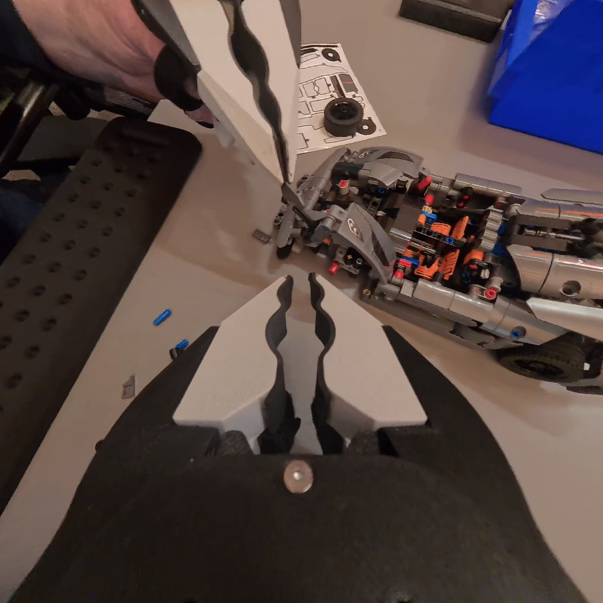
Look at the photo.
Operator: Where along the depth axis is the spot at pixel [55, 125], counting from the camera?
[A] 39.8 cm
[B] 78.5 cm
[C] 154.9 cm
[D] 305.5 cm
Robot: A
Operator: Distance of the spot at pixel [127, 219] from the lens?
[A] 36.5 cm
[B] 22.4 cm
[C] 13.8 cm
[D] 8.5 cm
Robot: B
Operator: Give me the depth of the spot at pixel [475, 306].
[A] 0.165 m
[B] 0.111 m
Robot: A
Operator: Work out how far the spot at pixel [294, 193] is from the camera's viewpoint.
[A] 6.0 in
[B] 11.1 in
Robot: A
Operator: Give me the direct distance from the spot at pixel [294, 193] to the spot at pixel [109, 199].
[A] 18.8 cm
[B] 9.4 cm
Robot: A
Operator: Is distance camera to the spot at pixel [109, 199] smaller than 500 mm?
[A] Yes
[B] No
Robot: A
